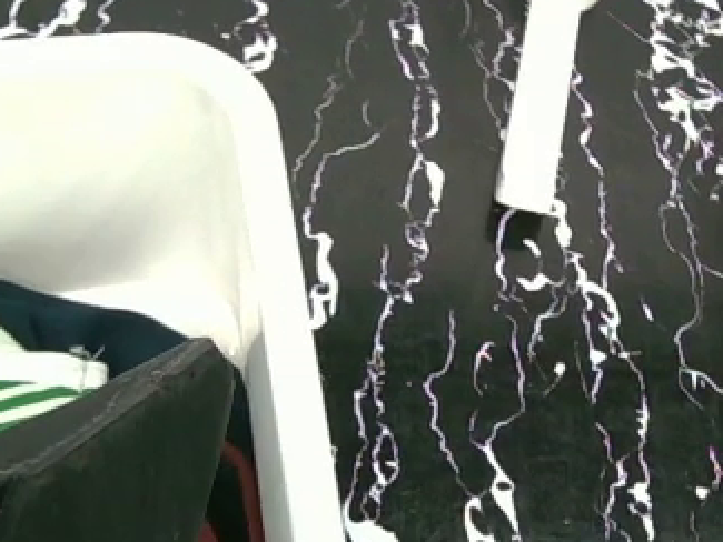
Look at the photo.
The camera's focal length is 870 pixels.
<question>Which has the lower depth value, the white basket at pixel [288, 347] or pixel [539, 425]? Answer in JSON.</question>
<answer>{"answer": "white basket at pixel [288, 347]"}</answer>
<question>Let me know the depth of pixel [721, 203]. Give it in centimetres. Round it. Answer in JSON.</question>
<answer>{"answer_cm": 47}</answer>
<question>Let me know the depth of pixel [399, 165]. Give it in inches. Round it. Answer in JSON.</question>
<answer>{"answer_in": 19}</answer>
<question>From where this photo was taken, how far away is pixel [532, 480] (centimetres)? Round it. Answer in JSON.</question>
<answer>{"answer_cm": 40}</answer>
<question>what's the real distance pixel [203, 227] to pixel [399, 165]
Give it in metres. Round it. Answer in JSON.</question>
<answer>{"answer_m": 0.14}</answer>
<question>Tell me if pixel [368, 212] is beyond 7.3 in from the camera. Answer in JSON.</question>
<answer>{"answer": true}</answer>
